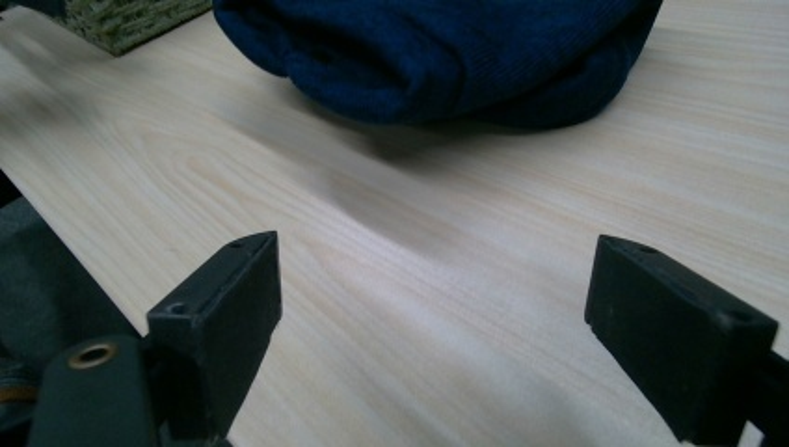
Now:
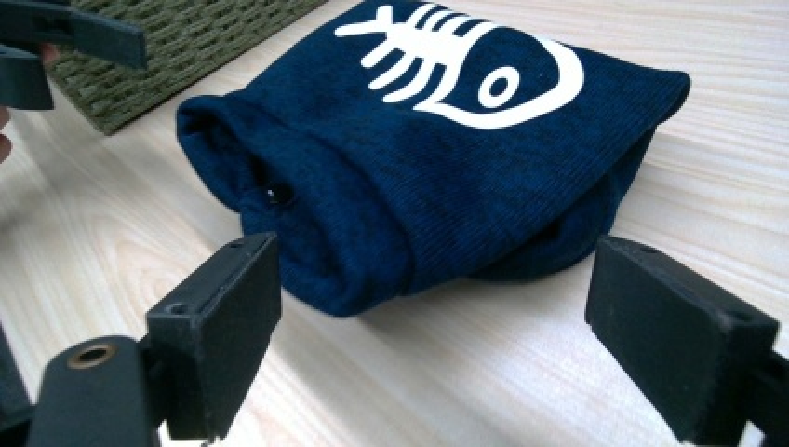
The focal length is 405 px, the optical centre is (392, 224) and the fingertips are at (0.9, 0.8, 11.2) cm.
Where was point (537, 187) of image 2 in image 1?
[567, 23]
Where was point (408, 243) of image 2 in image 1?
[458, 56]
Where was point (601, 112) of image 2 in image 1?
out of view
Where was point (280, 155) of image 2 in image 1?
[326, 9]
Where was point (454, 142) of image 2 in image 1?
[487, 3]
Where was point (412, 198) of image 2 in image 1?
[458, 26]
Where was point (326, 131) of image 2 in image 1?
out of view
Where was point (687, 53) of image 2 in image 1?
out of view
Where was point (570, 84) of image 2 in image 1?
out of view
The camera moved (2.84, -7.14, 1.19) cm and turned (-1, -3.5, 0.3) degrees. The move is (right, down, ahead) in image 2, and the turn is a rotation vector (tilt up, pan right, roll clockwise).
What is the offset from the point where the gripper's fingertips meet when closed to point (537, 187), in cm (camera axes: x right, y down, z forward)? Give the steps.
In image 1: (567, 23)
Lens distortion: small
Without the rotation = (567, 23) rotated by (1, 3.5, -0.3) degrees = (598, 7)
Shift in y = 7 − 187 = -180 px
Pixels from centre = 7 − 224 = -217 px
Depth = (focal length × move down − pixels from centre × move ahead) / shift = (405 × (-7.14) − (-217) × 1.19) / (-180) = (-2891.7 − (-258.23)) / (-180) = -2633.47 / (-180) = 14.6 cm
Right of the camera = (x − centre x) × depth / focal length = (537 − 392) × 14.6 / 405 = 5.2 cm
Down from the camera = (y − centre y) × depth / focal length = (187 − 224) × 14.6 / 405 = -1.3 cm
From the fingertips = (right, down, depth) − fingertips = (5.2, -1.3, 14.6) − (0.9, 0.8, 11.2) = (4.3, -2.1, 3.4) cm
Between the fingers? no
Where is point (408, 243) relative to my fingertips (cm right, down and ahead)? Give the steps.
In image 1: (458, 56)
Lens distortion: small
Without the rotation = (458, 56) rotated by (1, 3.5, -0.3) degrees = (483, 45)
Shift in y = 45 − 243 = -198 px
Pixels from centre = 45 − 224 = -179 px
Depth = (focal length × move down − pixels from centre × move ahead) / shift = (405 × (-7.14) − (-179) × 1.19) / (-198) = (-2891.7 − (-213.01)) / (-198) = -2678.69 / (-198) = 13.5 cm
Right of the camera = (x − centre x) × depth / focal length = (408 − 392) × 13.5 / 405 = 0.5 cm
Down from the camera = (y − centre y) × depth / focal length = (243 − 224) × 13.5 / 405 = 0.6 cm
From the fingertips = (right, down, depth) − fingertips = (0.5, 0.6, 13.5) − (0.9, 0.8, 11.2) = (-0.4, -0.2, 2.3) cm
Between the fingers? no
